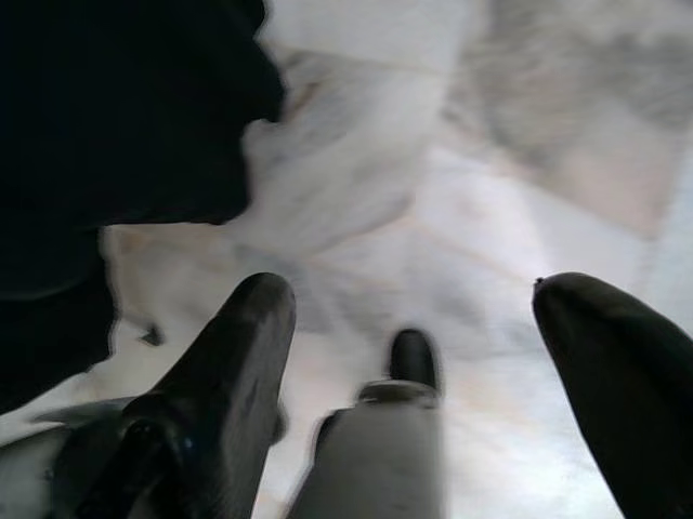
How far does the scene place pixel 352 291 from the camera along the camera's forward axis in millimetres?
645

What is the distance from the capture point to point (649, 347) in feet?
0.218

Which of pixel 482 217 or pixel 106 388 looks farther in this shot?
pixel 106 388

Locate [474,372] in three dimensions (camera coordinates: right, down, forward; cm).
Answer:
(17.5, 15.8, 60.6)

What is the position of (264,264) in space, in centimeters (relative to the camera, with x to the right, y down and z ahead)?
(-13.1, 1.1, 69.8)

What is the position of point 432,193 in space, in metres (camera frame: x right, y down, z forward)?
(0.120, -0.091, 0.621)

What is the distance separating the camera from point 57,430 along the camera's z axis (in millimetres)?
366

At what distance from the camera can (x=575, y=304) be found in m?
0.085

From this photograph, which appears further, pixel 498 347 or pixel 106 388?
pixel 106 388

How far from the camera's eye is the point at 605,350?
0.075 m

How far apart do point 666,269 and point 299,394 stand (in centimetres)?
52.6

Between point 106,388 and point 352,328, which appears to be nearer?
point 352,328

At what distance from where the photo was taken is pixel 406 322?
2.055 feet

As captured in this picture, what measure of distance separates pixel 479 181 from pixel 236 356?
1.930ft

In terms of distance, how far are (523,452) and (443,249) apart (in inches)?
11.54

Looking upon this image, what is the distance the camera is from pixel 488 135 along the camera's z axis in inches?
23.90

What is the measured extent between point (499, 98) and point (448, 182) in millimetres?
133

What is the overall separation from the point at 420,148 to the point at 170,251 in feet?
1.545

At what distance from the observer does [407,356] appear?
1.926 feet

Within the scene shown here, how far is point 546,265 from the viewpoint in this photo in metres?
0.589

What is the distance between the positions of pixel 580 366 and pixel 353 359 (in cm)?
57.4
